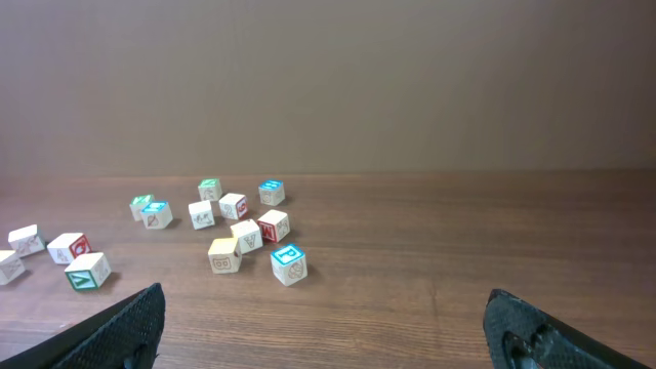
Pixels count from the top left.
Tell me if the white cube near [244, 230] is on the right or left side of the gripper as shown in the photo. Left
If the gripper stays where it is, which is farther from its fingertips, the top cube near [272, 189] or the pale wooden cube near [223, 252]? The top cube
